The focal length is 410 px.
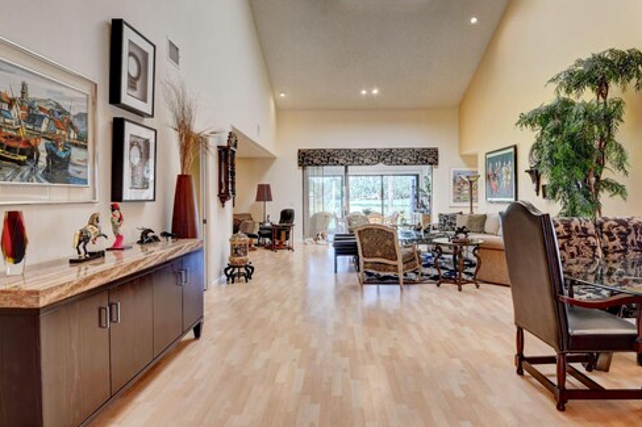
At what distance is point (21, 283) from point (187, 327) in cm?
168

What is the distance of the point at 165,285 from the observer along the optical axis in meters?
2.90

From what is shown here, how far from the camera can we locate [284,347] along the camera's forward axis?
3.42 meters

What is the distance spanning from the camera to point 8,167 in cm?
208

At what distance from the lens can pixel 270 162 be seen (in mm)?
10841

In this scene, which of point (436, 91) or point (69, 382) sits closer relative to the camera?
point (69, 382)

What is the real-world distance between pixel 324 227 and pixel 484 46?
5678 millimetres

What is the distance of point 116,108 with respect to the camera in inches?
124

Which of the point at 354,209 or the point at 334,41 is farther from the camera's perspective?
the point at 354,209

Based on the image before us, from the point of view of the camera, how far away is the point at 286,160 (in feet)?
35.3

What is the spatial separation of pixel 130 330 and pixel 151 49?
245 cm

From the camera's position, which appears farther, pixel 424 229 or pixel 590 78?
pixel 424 229

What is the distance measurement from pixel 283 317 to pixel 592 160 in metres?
3.68

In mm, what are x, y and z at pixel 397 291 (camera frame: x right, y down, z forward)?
(1017, 1015, 5421)

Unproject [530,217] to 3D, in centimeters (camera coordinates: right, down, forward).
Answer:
(122, 2, 235)

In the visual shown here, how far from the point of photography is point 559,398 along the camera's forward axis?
2346 mm

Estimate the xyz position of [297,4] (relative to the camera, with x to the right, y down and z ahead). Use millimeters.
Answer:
(-420, -3859, 7425)

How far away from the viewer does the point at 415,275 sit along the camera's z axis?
638 centimetres

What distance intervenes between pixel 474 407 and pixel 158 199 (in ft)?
10.3

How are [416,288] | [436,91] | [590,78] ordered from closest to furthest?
1. [590,78]
2. [416,288]
3. [436,91]

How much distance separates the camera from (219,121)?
5742 millimetres

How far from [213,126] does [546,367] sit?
456 centimetres

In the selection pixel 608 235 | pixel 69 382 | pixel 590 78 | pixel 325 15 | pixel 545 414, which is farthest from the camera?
pixel 325 15
